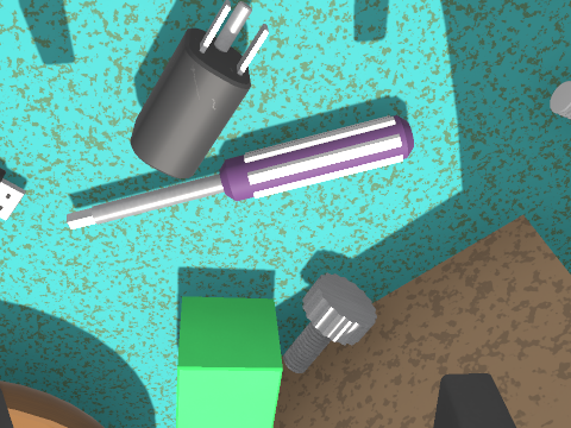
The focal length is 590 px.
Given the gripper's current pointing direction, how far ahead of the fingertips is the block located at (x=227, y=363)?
It's 83 mm.
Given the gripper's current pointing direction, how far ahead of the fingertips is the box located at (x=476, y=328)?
It's 85 mm.
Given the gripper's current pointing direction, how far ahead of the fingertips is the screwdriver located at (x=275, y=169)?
It's 100 mm.
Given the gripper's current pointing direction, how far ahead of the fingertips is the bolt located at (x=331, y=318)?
It's 97 mm.
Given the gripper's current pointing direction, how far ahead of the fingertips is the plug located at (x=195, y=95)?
It's 78 mm.
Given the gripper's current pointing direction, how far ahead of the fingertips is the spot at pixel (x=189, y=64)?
It's 80 mm.
